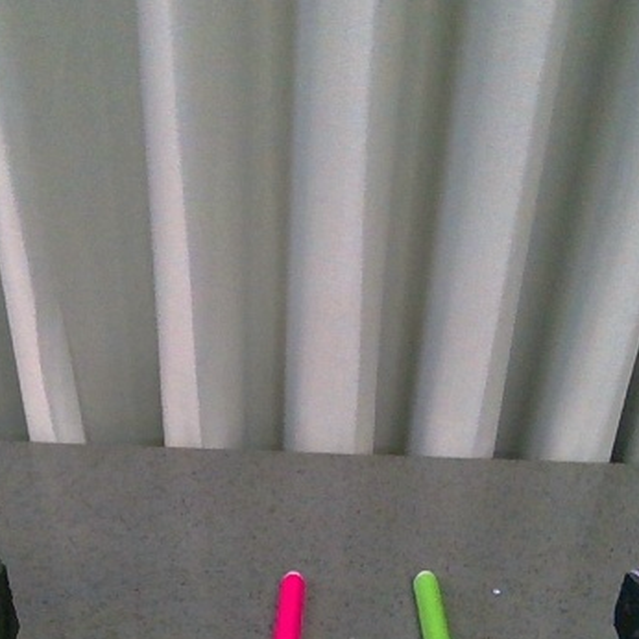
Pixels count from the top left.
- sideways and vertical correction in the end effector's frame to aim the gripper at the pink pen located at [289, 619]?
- The sideways and vertical offset from the gripper's axis to the pink pen located at [289, 619] is 20 millimeters to the right and 261 millimeters down.
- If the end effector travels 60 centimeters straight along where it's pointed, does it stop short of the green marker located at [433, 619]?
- No.
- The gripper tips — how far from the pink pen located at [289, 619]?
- Close to 364 millimeters.
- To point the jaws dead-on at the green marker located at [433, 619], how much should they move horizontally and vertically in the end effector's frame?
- Go 108 millimeters to the right and 261 millimeters down.
